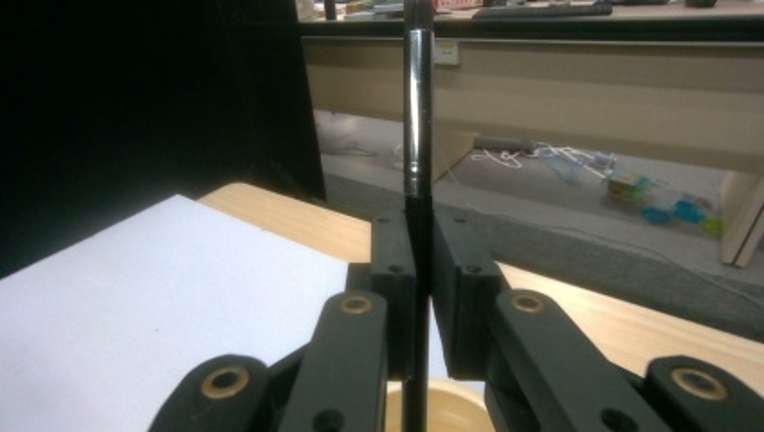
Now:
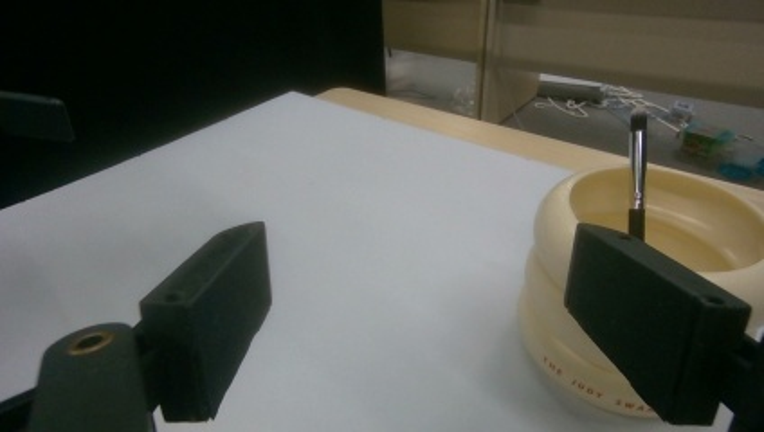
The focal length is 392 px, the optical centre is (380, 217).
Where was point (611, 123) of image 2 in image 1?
[543, 172]
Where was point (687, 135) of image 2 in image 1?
[610, 183]
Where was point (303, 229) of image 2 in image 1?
[125, 403]
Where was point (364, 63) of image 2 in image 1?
[293, 133]
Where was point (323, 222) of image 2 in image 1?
[151, 390]
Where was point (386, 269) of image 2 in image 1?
out of view
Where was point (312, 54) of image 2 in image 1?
[233, 130]
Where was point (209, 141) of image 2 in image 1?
[61, 269]
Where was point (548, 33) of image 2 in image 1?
[471, 96]
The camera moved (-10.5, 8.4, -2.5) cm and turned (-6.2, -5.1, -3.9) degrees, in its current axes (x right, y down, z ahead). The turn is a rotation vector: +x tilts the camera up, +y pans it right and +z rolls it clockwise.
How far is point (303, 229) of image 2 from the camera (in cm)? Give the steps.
In image 1: (125, 403)
Lens distortion: small
With the camera's turn undone = (125, 403) rotated by (6.2, 5.1, 3.9) degrees = (172, 331)
Parallax in x = 172 - 303 = -131 px
Pixels from centre = 172 - 380 = -208 px
Depth = (focal length * move right - pixels from centre * move ahead) / parallax = (392 * (-10.5) - (-208) * (-2.5)) / (-131) = (-4116 - 520) / (-131) = -4636 / (-131) = 35.4 cm
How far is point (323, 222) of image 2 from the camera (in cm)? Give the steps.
In image 1: (151, 390)
Lens distortion: small
With the camera's turn undone = (151, 390) rotated by (6.2, 5.1, 3.9) degrees = (194, 322)
Parallax in x = 194 - 323 = -129 px
Pixels from centre = 194 - 380 = -186 px
Depth = (focal length * move right - pixels from centre * move ahead) / parallax = (392 * (-10.5) - (-186) * (-2.5)) / (-129) = (-4116 - 465) / (-129) = -4581 / (-129) = 35.5 cm
